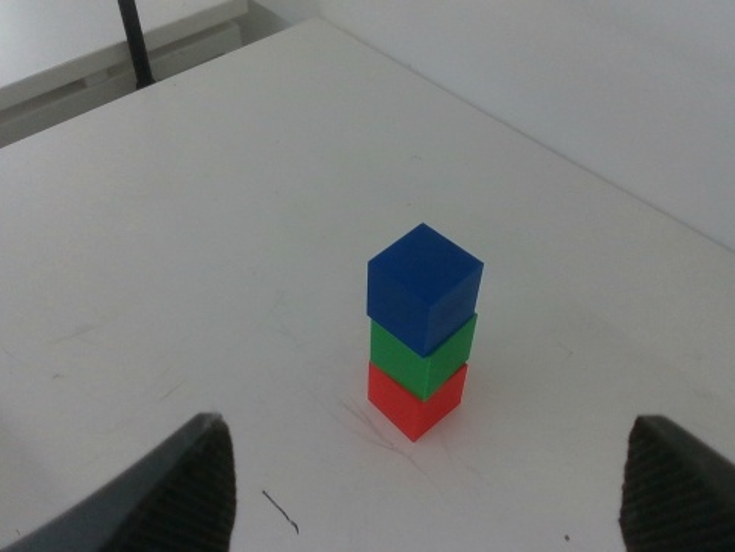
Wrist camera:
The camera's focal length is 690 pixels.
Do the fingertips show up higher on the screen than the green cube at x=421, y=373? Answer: No
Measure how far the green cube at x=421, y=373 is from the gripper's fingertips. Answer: About 0.325 m
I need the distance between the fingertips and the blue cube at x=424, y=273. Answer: About 0.288 m
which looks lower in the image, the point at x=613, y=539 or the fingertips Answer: The point at x=613, y=539
